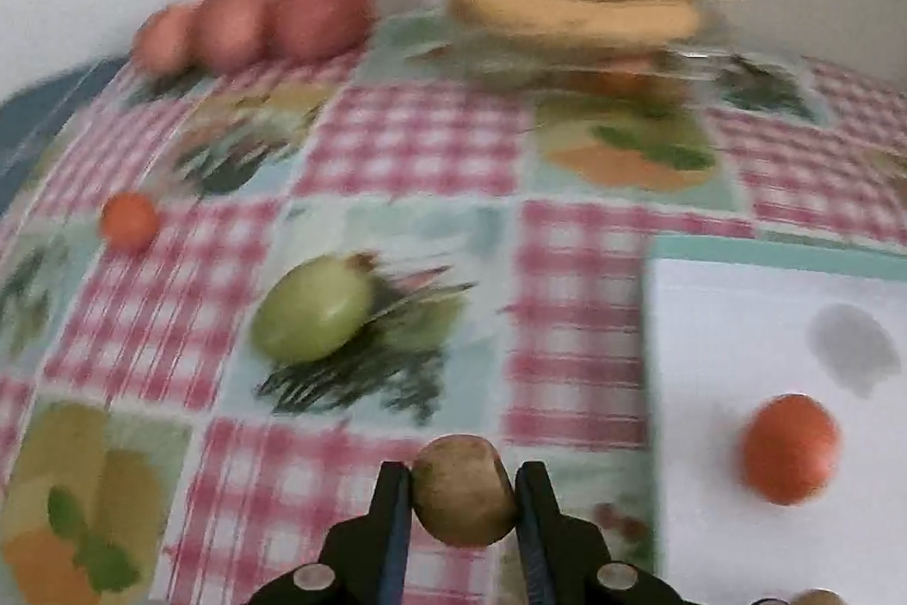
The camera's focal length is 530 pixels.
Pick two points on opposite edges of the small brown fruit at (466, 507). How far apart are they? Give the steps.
Real size: about 2.6 cm
Opposite edges: (438, 439), (484, 548)
Apparent size = sqrt((484 - 438)^2 + (548 - 439)^2) = 118 px
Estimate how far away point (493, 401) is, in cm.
20.5
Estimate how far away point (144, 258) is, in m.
0.263
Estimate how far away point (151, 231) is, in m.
0.261
